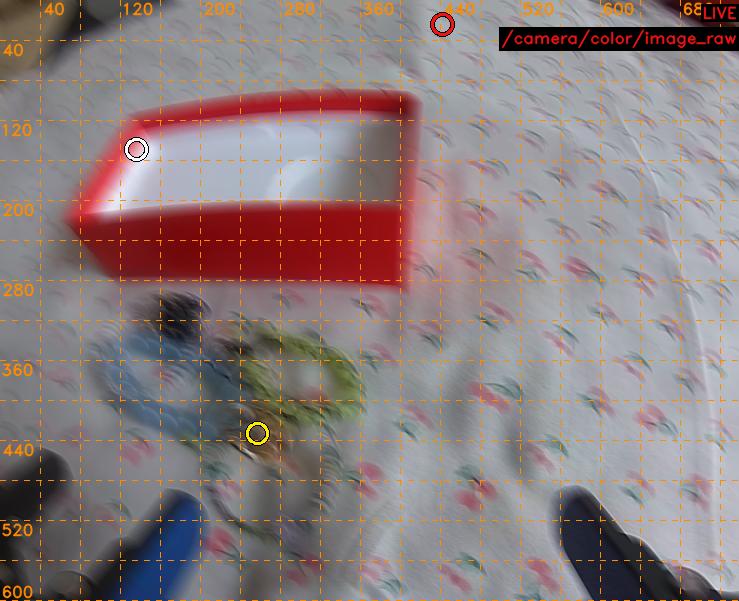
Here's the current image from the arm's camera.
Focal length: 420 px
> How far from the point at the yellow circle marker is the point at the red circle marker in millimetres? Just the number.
376
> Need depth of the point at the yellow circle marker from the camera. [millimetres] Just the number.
171
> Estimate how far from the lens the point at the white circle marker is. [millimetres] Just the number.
227
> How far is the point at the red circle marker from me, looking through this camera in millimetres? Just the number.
332
